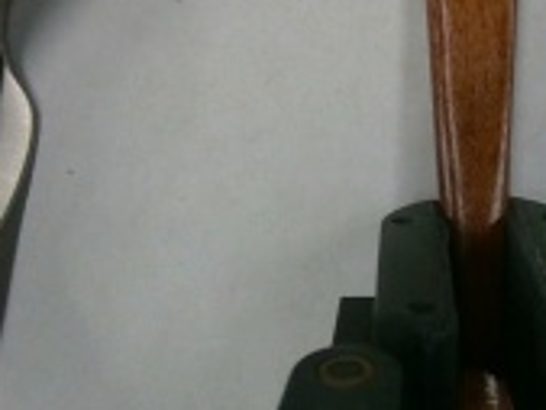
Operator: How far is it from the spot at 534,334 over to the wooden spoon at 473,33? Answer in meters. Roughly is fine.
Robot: That's roughly 0.04 m.
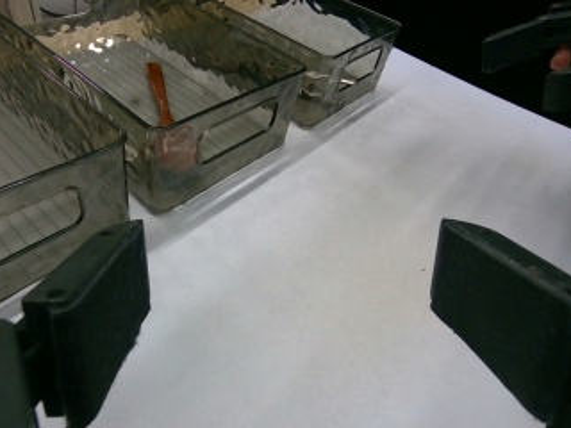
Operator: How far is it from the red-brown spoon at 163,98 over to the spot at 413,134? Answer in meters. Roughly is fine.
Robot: That's roughly 0.26 m.
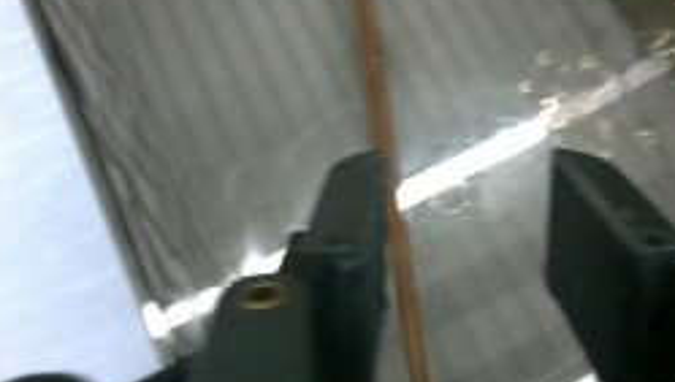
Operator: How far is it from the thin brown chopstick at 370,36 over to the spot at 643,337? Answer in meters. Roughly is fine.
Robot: That's roughly 0.15 m.
